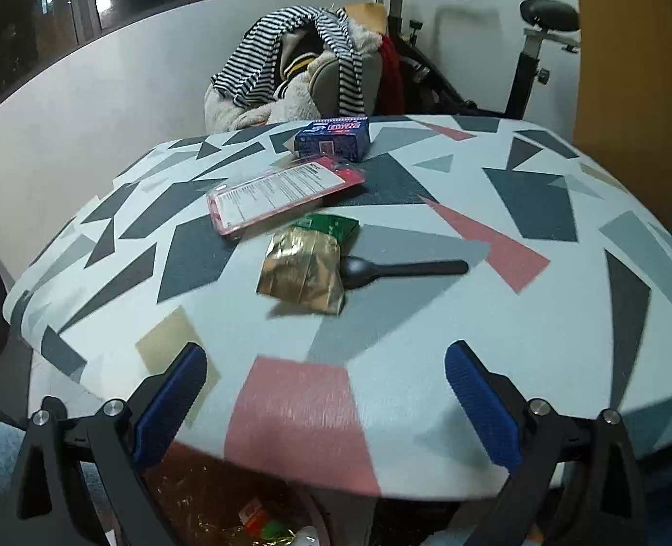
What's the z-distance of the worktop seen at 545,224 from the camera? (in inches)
8.8 in
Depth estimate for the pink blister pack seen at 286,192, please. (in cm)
29.4 cm
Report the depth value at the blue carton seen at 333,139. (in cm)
34.7 cm
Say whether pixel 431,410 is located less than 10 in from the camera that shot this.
yes
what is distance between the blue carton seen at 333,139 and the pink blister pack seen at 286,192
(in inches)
4.4 in
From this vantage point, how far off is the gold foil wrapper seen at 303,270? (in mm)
191 mm
